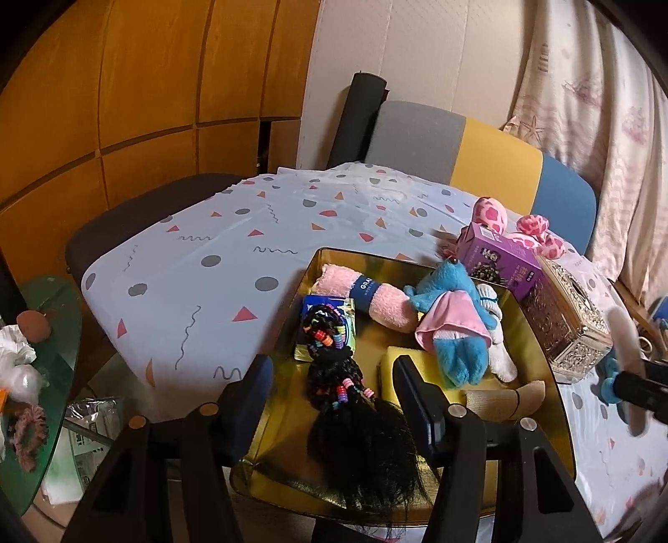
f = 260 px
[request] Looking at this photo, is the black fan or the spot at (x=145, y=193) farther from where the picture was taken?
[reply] Not in view
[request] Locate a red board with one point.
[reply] Not in this picture
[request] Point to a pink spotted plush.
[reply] (x=526, y=229)
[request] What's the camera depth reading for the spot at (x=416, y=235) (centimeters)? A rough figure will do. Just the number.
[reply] 48
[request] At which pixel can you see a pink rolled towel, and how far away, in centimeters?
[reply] (x=372, y=296), 27 cm
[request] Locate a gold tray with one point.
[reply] (x=535, y=348)
